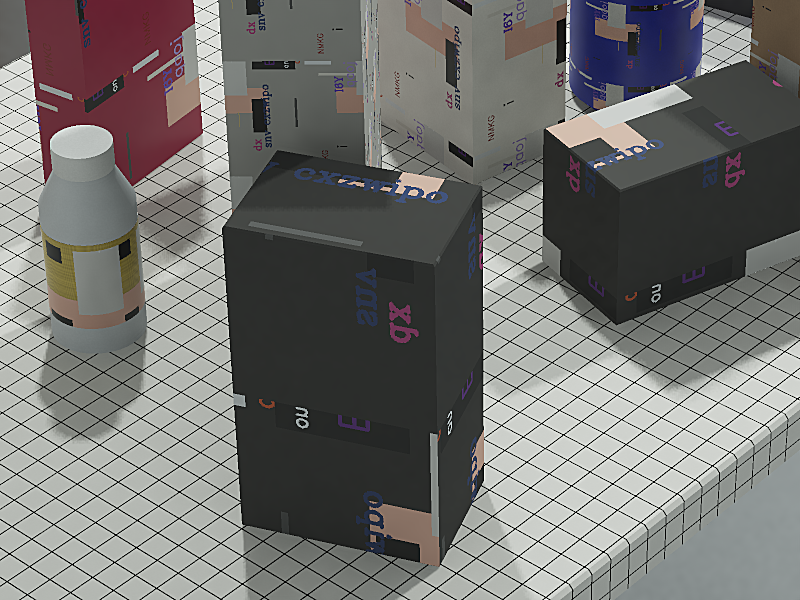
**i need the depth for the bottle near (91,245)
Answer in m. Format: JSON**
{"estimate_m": 1.38}

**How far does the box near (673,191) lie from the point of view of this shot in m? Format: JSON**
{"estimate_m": 1.40}

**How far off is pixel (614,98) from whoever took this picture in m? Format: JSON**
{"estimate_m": 1.57}

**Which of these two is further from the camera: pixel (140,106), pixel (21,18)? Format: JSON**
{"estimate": "pixel (21,18)"}

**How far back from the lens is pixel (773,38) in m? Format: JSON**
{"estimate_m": 1.47}

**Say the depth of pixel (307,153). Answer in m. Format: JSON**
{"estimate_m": 1.28}

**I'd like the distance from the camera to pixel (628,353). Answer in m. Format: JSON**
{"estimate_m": 1.41}

